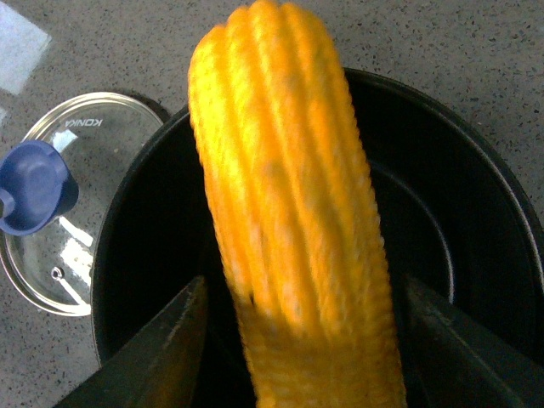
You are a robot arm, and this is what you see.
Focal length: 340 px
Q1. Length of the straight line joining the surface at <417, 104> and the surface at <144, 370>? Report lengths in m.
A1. approx 0.112 meters

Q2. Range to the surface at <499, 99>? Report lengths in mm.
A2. Maybe 180 millimeters.

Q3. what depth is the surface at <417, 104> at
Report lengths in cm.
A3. 11.5 centimeters or so.

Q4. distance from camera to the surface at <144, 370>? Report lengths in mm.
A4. 63 millimeters.

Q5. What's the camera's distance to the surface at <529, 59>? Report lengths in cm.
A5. About 17.9 centimeters.

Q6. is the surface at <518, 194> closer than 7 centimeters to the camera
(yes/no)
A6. no

